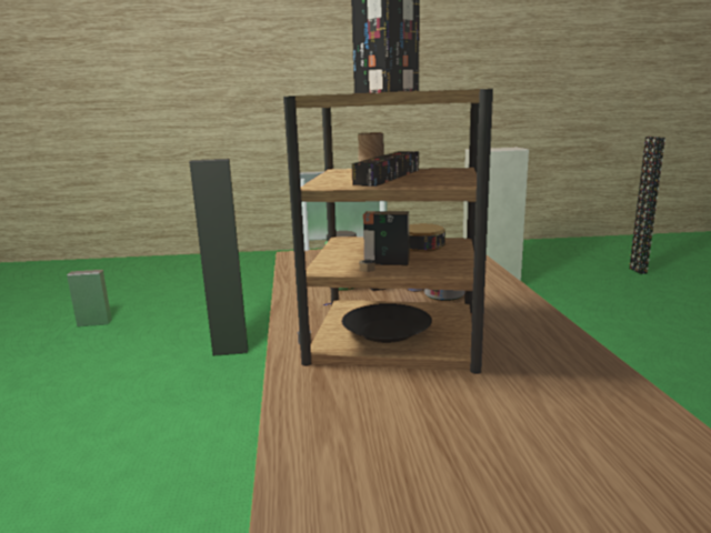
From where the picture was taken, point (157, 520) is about 159 centimetres away.
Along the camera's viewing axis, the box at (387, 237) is 88 centimetres out.
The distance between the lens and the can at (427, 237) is 96 centimetres.
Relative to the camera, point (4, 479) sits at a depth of 179 centimetres.
